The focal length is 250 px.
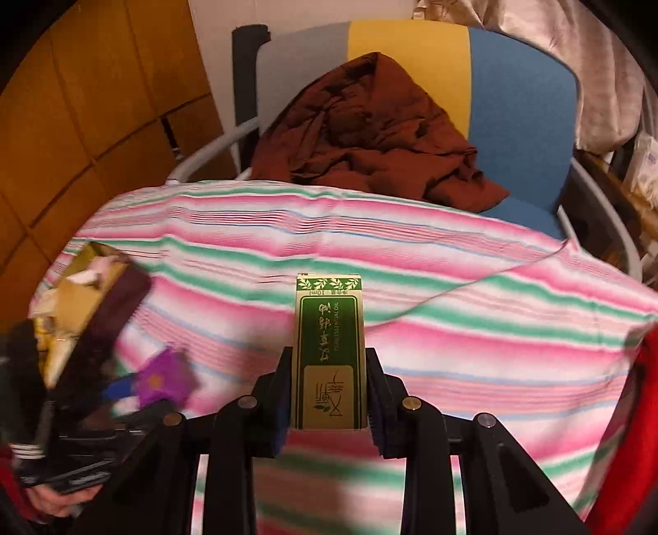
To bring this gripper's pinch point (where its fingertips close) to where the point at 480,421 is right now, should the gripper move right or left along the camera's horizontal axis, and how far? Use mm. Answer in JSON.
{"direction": "right", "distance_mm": 49}

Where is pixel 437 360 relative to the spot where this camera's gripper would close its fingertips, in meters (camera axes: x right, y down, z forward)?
(0.083, 0.019, 0.047)

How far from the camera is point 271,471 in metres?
0.138

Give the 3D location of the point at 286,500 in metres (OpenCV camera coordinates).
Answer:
(-0.028, 0.143, 0.124)

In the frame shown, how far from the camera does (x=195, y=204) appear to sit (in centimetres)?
37.9

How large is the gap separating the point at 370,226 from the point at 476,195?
0.398 meters

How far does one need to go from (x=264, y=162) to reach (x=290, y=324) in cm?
68.7

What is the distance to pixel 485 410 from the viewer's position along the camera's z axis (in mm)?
146

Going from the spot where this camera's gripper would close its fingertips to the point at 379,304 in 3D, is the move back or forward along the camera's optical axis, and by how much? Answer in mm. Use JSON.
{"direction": "forward", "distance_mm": 83}

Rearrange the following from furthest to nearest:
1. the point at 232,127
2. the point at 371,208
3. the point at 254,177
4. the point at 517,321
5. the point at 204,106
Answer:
the point at 232,127, the point at 204,106, the point at 254,177, the point at 371,208, the point at 517,321

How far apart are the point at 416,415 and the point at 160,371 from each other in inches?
7.09

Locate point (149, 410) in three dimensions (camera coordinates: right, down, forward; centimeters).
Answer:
(-12.6, 8.6, 13.0)

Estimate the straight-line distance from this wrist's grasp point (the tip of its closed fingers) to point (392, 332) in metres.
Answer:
0.080

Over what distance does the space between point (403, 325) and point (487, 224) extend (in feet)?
0.616

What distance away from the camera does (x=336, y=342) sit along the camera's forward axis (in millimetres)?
103

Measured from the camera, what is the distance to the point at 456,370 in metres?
0.169

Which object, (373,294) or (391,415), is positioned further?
(373,294)

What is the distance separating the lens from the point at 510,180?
1.876 ft

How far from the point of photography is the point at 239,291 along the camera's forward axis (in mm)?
246

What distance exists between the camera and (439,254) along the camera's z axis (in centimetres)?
23.8

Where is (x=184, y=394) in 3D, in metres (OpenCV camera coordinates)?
(-0.108, 0.080, 0.157)

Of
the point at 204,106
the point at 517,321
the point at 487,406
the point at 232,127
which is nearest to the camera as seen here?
the point at 487,406

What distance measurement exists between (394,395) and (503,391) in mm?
139

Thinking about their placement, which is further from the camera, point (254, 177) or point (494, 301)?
point (254, 177)

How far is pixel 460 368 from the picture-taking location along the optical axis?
17.0 centimetres

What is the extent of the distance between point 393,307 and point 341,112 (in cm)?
64.9

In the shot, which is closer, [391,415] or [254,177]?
[391,415]
